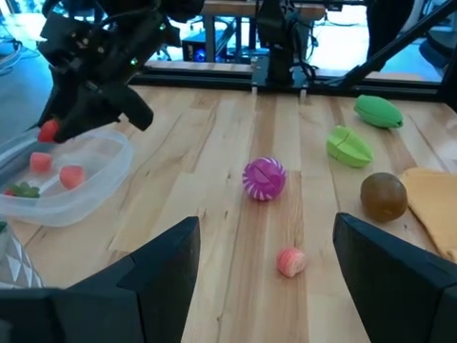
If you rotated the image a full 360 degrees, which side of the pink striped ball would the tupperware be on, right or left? Left.
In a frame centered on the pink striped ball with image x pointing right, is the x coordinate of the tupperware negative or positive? Negative.
